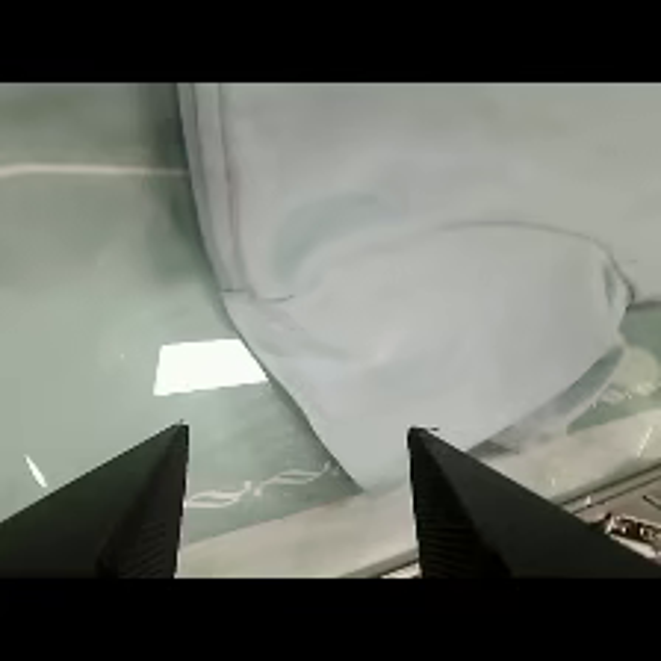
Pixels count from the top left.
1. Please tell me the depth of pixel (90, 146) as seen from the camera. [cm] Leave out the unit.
16.9
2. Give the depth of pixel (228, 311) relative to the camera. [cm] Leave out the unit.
21.4
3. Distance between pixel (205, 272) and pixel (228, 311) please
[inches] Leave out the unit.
0.6
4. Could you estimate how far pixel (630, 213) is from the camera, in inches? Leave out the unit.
12.3
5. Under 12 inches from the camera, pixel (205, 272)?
yep
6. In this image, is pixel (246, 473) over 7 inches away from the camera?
yep
